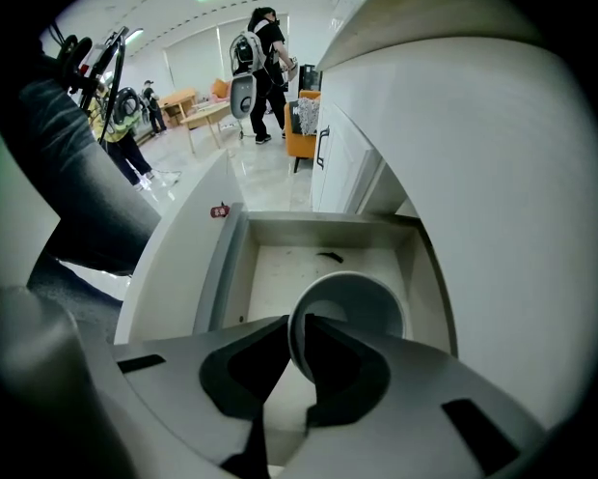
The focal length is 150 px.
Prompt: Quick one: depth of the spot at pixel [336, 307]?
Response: About 11.9 cm from the camera.

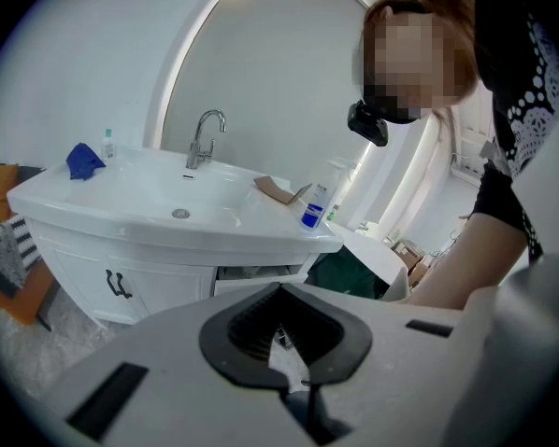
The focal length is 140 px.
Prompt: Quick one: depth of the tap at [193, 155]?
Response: About 49.4 cm from the camera.

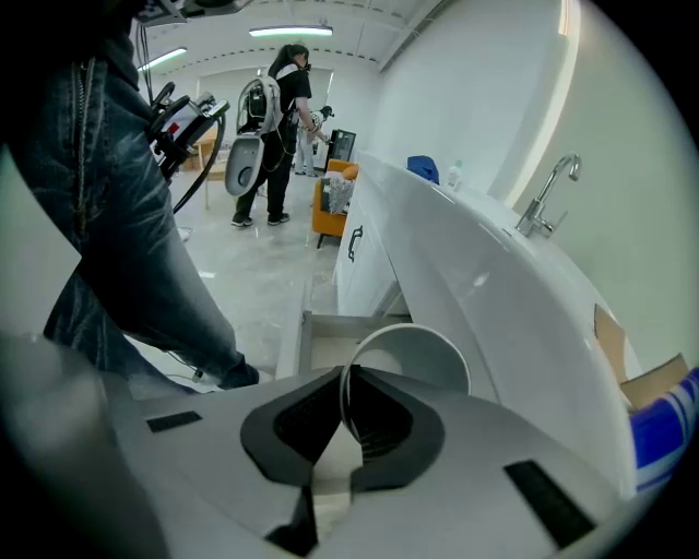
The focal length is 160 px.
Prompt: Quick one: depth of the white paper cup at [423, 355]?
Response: About 11.1 cm from the camera.

